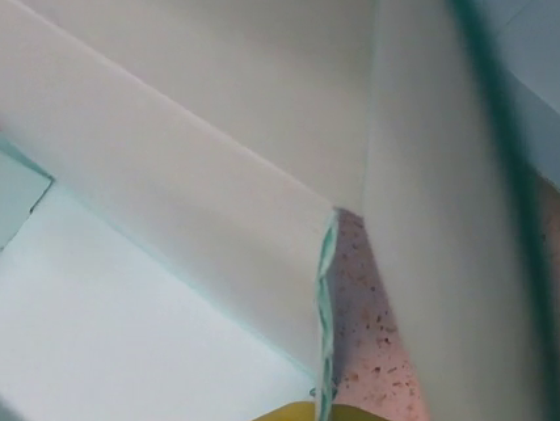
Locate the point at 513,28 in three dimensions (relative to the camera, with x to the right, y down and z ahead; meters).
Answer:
(0.095, -0.074, 0.205)

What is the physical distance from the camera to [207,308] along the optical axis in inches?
7.83

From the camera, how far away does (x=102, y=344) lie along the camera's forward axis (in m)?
0.203

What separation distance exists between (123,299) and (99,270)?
1.6cm

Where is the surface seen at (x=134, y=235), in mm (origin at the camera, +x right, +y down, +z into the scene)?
(-56, 10, 203)

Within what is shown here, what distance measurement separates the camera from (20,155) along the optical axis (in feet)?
0.672

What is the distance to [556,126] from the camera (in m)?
0.192

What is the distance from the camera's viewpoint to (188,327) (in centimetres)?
19.8

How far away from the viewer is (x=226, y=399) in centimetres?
18.8

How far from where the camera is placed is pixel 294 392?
184 mm

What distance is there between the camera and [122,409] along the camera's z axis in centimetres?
19.4

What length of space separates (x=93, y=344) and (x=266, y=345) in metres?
0.069

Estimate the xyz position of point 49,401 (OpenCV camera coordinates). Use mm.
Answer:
(-89, 74, 200)

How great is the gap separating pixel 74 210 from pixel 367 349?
13.4 cm

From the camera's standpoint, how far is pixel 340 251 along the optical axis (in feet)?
0.641
